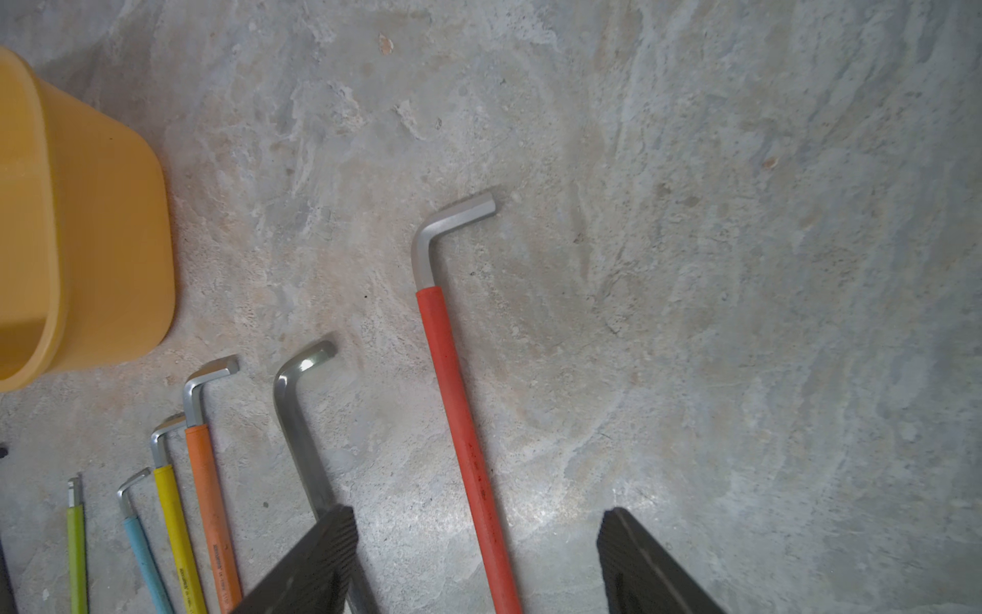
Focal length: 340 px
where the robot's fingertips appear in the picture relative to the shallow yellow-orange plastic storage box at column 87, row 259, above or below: below
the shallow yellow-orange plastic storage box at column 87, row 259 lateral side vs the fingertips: left
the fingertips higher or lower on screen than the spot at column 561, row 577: higher
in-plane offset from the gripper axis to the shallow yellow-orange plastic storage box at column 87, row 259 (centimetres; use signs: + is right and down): -19, -4
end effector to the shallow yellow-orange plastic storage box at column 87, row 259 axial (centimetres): 10
